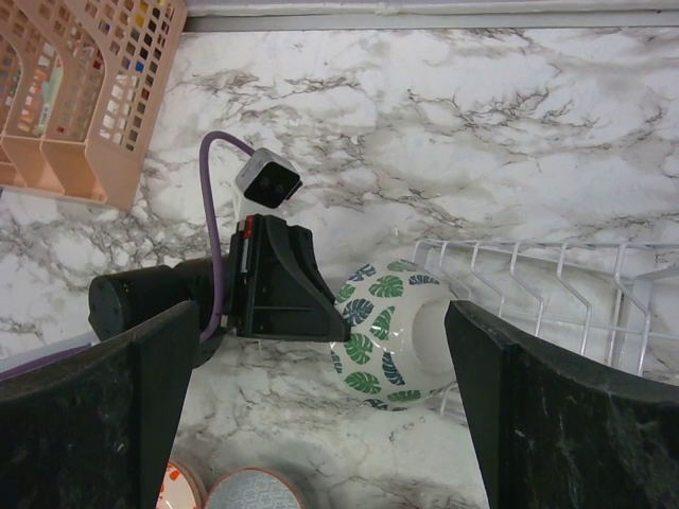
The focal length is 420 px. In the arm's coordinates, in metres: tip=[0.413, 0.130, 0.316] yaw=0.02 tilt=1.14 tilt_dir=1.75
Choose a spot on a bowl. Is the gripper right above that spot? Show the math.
Bowl: pixel (395, 363)
Where the gripper would land: (399, 329)
Offset right in the image ≈ -0.004 m
Offset up in the image ≈ -0.023 m
Image right, in the arm's axes = (cos(yaw), sin(yaw)) = (cos(0.02), sin(0.02)) = (1.000, 0.020)
Image up, in the arm's axes = (-sin(yaw), cos(yaw)) = (-0.020, 1.000)
Move = offset right · image right + offset up · image up = -0.004 · (1.000, 0.020) + (-0.023) · (-0.020, 1.000) = (-0.004, -0.023) m
New position = tip + move = (0.413, 0.130) + (-0.004, -0.023) = (0.409, 0.107) m
Length of the move = √((-0.004)² + (-0.023)²) = 0.023 m
Lined up (within 0.02 m)? 0.023 ≥ 0.02, so no
